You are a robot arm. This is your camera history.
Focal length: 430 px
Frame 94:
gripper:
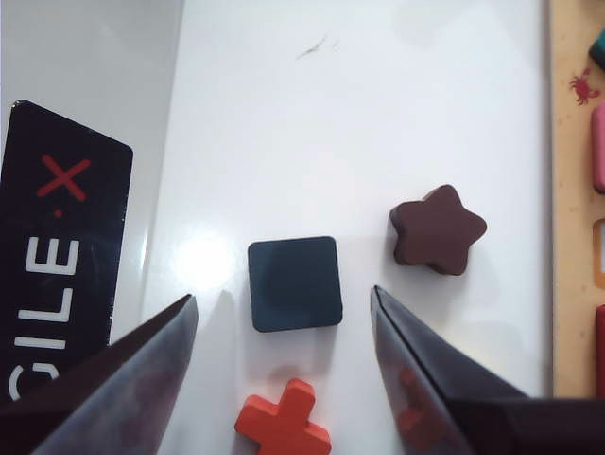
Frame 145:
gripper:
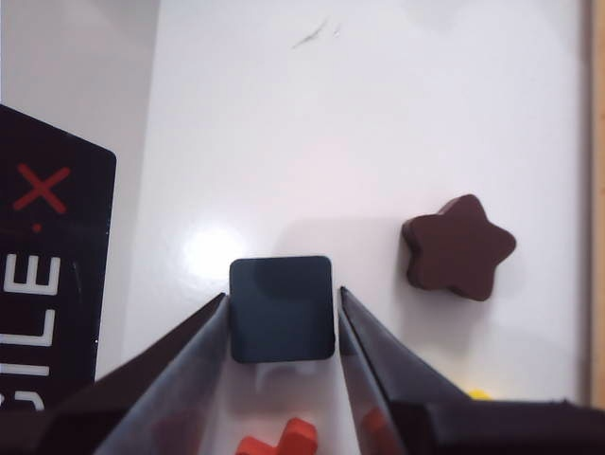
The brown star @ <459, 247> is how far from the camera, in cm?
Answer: approximately 13.3 centimeters
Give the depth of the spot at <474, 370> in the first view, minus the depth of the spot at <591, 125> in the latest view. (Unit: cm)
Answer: -7.1 centimeters
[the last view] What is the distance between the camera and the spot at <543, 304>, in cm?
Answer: approximately 14.0 centimeters
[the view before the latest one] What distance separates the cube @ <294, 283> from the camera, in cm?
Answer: approximately 15.3 centimeters
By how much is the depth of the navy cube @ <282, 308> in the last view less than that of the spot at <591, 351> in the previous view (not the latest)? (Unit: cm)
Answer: 2.4 centimeters
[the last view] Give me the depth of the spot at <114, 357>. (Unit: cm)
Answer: approximately 18.2 centimeters
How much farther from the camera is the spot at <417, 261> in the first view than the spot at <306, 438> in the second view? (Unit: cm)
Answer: 2.5 centimeters
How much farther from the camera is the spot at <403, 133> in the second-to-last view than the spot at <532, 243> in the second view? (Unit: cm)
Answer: 2.8 centimeters
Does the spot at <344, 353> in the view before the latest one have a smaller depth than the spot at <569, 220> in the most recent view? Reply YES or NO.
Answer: NO
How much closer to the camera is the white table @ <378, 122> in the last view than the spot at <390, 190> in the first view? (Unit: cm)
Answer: 2.2 centimeters
